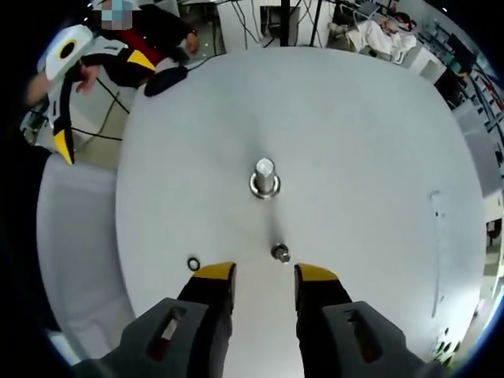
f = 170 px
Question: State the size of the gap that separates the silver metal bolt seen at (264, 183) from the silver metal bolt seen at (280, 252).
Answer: 5.5 cm

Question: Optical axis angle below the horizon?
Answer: 74 deg

